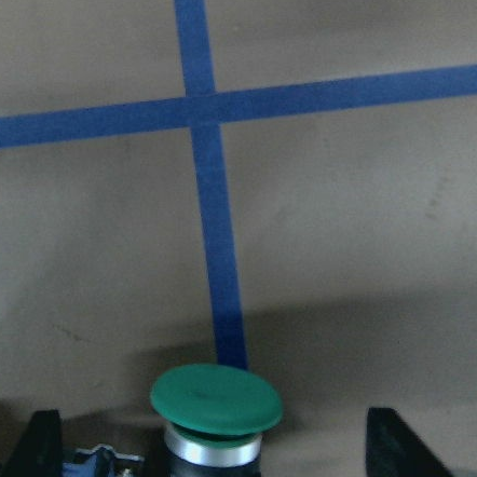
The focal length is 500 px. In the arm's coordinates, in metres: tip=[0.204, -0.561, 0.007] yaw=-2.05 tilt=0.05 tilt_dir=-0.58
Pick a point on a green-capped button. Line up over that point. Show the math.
Green-capped button: pixel (216, 399)
Going straight down, the gripper lands at: (216, 416)
Gap right in the image ~ -0.002 m
Gap up in the image ~ 0.012 m
Image right, in the arm's axes = (cos(yaw), sin(yaw)) = (cos(-2.05), sin(-2.05)) = (-0.461, -0.887)
Image up, in the arm's axes = (-sin(yaw), cos(yaw)) = (0.887, -0.461)
Move = gap right * image right + gap up * image up = -0.002 * (-0.461, -0.887) + 0.012 * (0.887, -0.461) = (0.012, -0.004) m
Target = tip + move = (0.204, -0.561) + (0.012, -0.004) = (0.216, -0.565) m
Length of the move = sqrt(0.012**2 + (-0.004)**2) = 0.013 m
Lined up already (within 0.02 m)? 0.013 < 0.02, so yes
